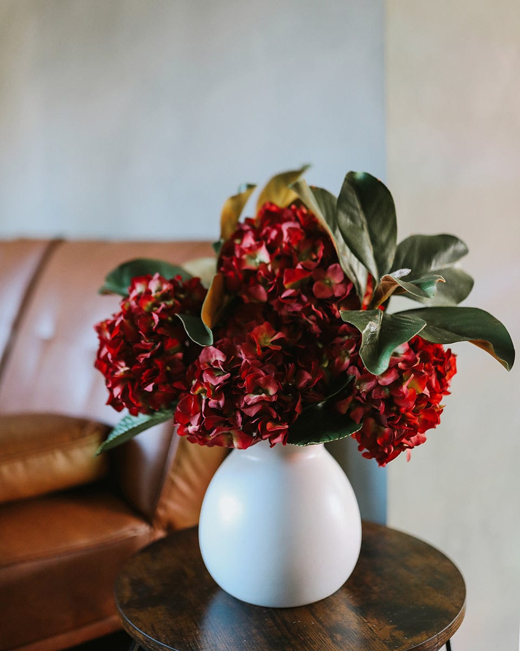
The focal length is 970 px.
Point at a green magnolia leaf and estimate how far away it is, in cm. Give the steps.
Position in the image: (330, 225)
Edges: (303, 179), (364, 295)
Apparent span = √((364 − 303)² + (295 − 179)²) = 131 px
Physical span ≈ 14.3 cm
Depth = focal length × physical span / apparent span = 970 × 14.3 / 131 = 105.9 cm
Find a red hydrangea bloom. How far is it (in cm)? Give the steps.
Position in the image: (251, 382)
Edges: (188, 439), (308, 334)
Apparent span = √((308 − 188)² + (439 − 334)²) = 159 px
Physical span ≈ 16.6 cm
Depth = focal length × physical span / apparent span = 970 × 16.6 / 159 = 101.3 cm
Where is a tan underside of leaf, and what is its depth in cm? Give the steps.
Position in the image: (233, 211)
Edges: (220, 238), (248, 185)
Apparent span = √((248 − 220)² + (238 − 185)²) = 60 px
Physical span ≈ 7.3 cm
Depth = focal length × physical span / apparent span = 970 × 7.3 / 60 = 118.0 cm
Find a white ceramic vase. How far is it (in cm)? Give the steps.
Position in the image: (279, 524)
Edges: (277, 606), (282, 445)
Apparent span = √((282 − 277)² + (606 − 445)²) = 161 px
Physical span ≈ 18.0 cm
Depth = focal length × physical span / apparent span = 970 × 18.0 / 161 = 108.4 cm
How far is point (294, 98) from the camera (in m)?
1.52
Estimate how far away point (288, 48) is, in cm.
150.9
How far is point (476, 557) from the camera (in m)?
1.43
